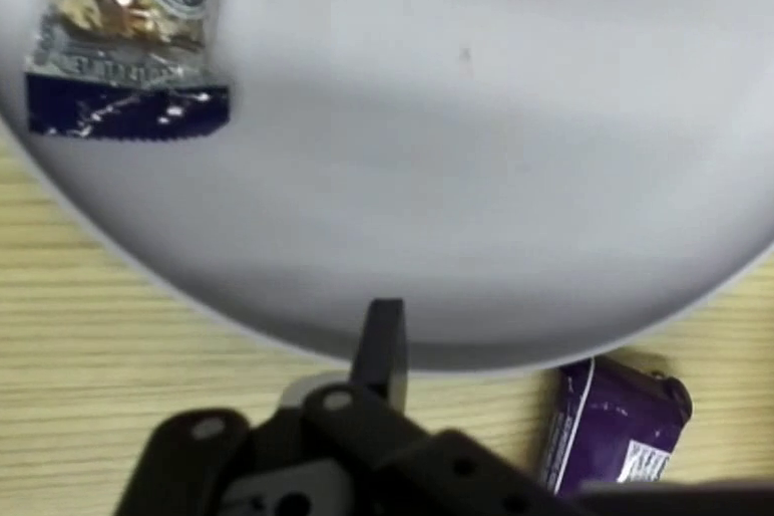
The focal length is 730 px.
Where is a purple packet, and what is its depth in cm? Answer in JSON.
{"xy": [615, 429], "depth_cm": 22.4}
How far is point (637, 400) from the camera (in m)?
0.23
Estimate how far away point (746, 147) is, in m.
0.22
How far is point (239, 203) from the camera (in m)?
0.20
